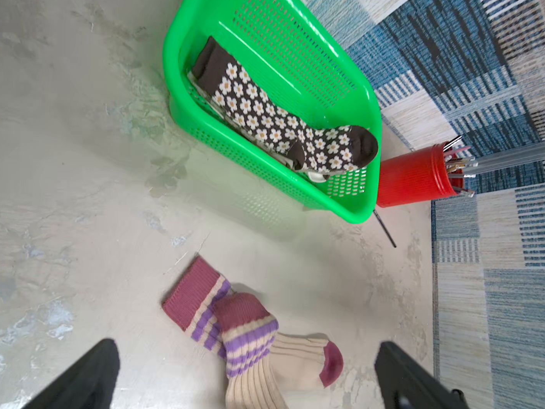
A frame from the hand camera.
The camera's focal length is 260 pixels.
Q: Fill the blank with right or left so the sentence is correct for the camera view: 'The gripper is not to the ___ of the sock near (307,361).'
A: right
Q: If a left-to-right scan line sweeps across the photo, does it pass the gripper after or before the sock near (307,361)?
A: before
